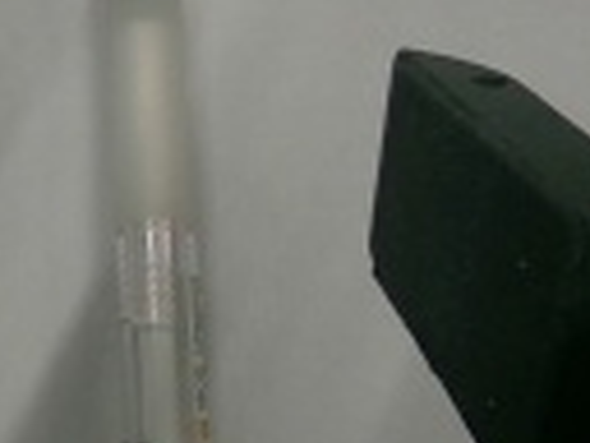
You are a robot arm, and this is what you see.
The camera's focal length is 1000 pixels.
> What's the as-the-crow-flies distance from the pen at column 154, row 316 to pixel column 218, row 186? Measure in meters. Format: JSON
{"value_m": 0.022}
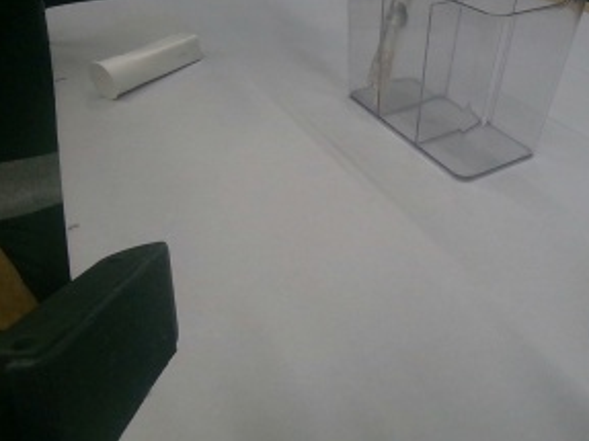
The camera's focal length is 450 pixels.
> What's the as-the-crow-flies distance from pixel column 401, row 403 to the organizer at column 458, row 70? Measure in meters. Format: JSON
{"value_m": 0.155}
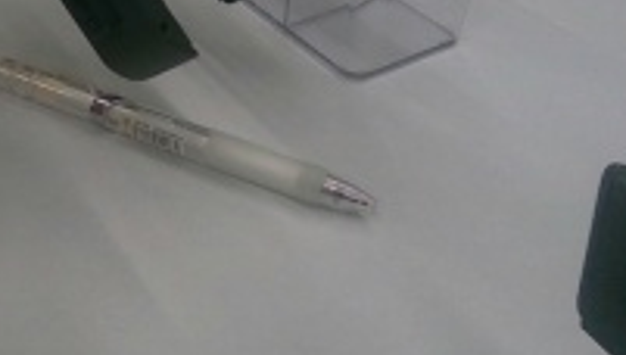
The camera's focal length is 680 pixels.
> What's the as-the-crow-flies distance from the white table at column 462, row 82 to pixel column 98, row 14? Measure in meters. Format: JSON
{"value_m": 0.152}
